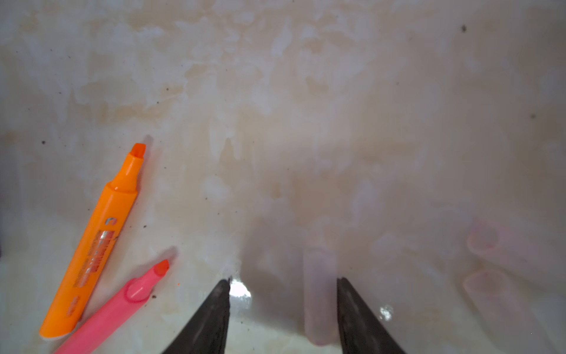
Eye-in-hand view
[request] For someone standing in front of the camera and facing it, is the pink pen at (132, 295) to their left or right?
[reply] Right
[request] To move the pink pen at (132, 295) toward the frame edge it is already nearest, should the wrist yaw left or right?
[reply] Right
